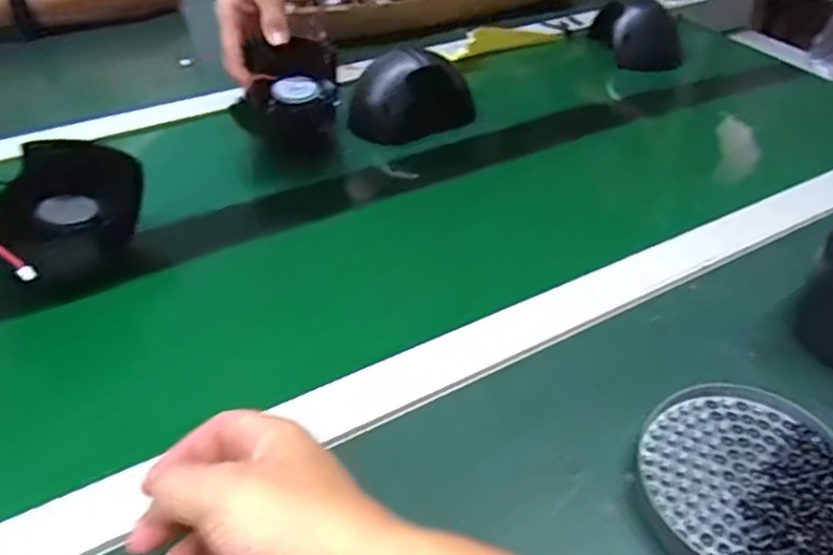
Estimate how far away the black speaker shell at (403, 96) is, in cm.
65.6
